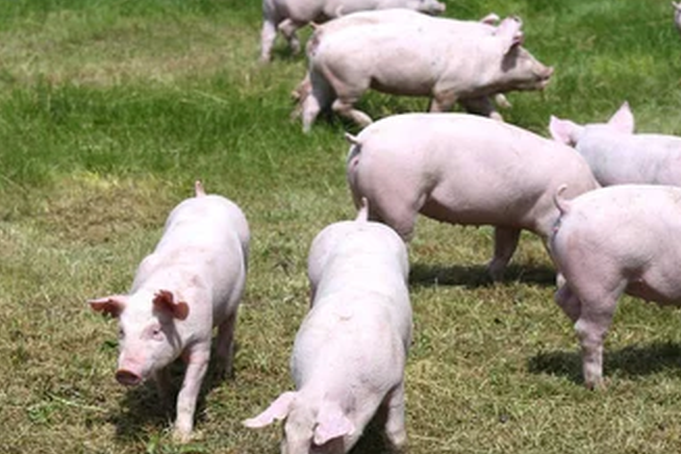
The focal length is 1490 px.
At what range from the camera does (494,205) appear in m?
6.79

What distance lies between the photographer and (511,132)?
270 inches

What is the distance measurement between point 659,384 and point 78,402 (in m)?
2.25

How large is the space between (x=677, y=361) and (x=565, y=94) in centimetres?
465

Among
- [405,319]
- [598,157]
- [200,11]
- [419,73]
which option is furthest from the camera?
[200,11]

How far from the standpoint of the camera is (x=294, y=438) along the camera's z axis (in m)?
4.60

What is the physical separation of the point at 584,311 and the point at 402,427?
1.10m

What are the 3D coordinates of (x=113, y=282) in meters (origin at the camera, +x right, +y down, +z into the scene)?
(-1.06, 0.26, 6.97)

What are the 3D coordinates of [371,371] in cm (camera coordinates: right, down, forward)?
(10, 46, 474)

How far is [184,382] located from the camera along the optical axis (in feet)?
17.6

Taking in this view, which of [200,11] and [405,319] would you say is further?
[200,11]

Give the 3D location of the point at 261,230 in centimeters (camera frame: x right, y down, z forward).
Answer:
(-42, 2, 787)

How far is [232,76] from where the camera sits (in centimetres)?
1103

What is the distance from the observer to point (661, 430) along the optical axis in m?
5.36

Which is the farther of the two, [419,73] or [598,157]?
[419,73]

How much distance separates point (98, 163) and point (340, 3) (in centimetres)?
348

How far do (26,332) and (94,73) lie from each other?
506 centimetres

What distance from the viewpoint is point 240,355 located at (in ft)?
20.2

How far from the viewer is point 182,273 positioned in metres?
5.38

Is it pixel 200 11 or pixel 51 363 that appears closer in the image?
pixel 51 363

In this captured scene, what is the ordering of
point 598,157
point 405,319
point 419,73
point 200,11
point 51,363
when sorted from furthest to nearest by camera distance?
point 200,11
point 419,73
point 598,157
point 51,363
point 405,319

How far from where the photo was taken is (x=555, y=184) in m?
6.78

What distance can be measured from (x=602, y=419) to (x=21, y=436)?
83.5 inches
